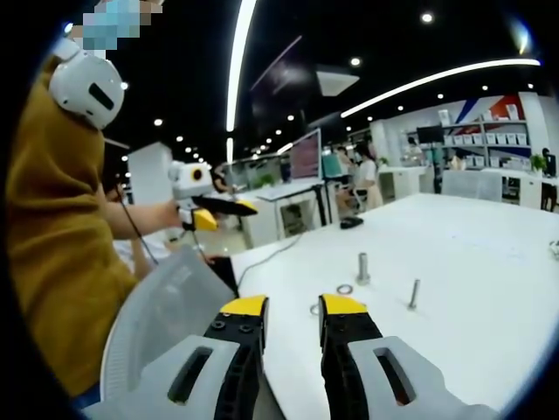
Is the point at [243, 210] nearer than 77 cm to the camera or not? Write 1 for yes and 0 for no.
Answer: 1
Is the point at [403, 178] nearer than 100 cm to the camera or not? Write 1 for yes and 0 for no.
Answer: 0
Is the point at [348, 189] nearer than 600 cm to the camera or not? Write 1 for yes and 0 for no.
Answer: 1
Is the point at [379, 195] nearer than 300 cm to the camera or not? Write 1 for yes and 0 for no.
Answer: 1
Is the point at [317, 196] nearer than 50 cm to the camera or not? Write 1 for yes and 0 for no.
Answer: 0
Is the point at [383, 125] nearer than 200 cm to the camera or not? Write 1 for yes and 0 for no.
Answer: 0
